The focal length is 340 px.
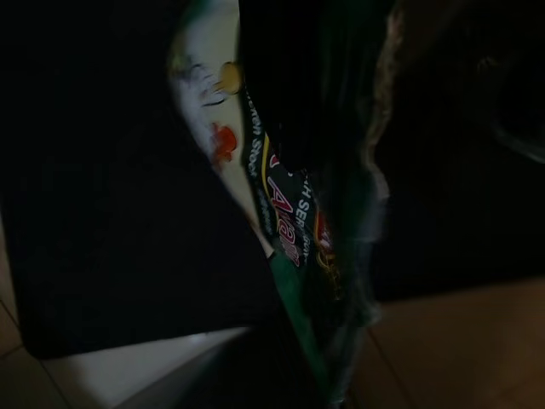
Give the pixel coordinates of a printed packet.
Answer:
(282, 221)

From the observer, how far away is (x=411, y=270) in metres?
0.650

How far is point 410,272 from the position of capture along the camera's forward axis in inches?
25.61
